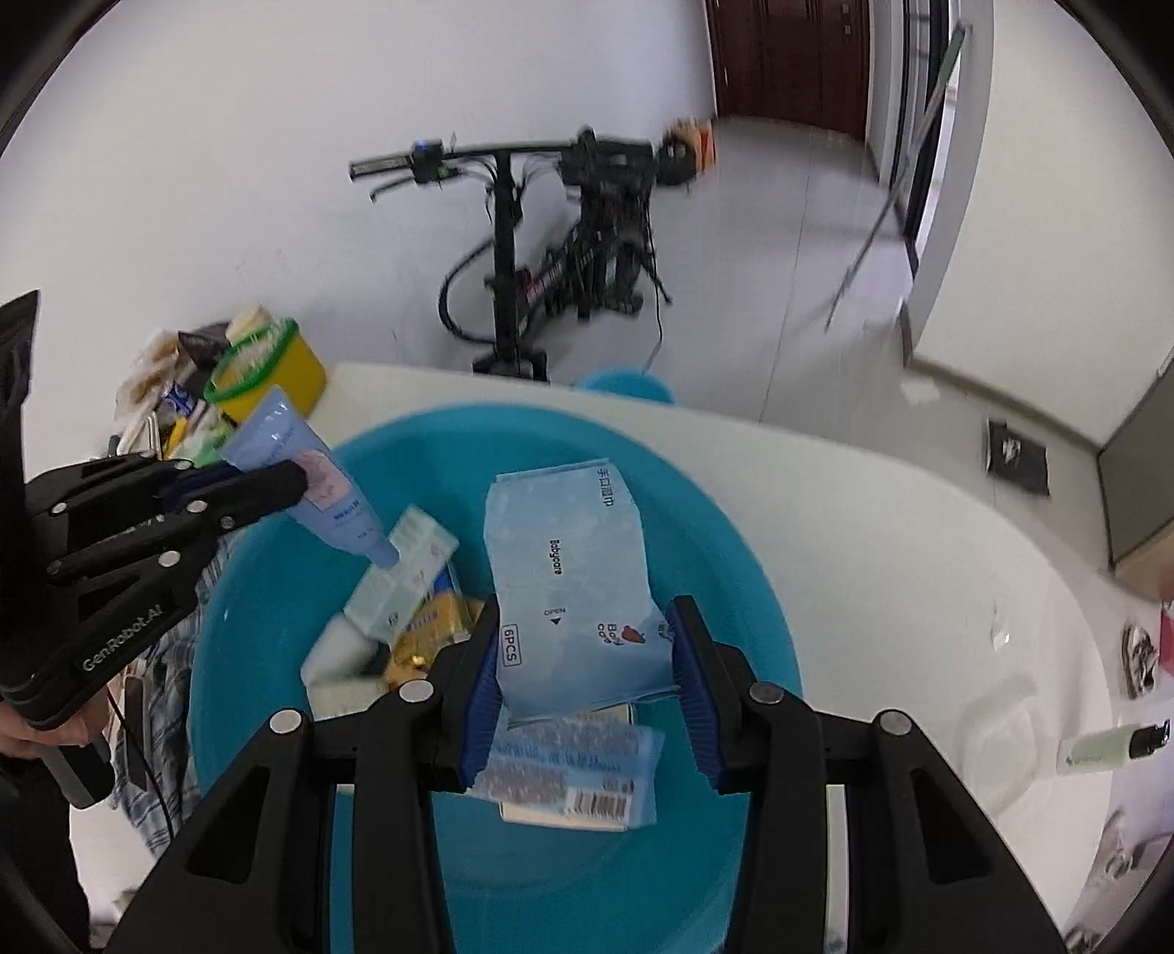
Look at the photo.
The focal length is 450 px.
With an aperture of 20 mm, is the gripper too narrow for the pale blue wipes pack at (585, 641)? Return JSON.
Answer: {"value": true}
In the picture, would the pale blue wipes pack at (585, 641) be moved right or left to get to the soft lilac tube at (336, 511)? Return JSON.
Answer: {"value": "left"}
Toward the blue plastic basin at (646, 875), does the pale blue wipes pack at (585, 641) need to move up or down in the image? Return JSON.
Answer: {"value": "down"}
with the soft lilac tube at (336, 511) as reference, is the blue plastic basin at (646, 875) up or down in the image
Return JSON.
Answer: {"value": "down"}
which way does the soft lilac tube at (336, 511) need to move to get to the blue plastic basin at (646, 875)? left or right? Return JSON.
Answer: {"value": "right"}
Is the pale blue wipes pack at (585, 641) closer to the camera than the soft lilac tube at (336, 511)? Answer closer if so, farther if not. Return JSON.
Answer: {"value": "closer"}
